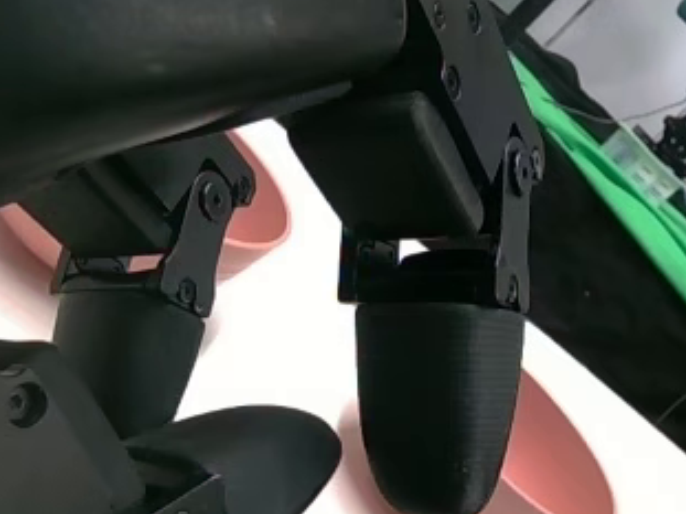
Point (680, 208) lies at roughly 140.3 cm from the camera.
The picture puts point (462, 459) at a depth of 12.8 cm.
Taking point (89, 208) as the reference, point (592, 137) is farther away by 108.4 cm.
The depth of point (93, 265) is 14.3 cm.
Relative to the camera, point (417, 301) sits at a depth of 13.6 cm.
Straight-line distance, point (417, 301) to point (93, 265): 5.2 cm.
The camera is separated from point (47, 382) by 9.0 cm.
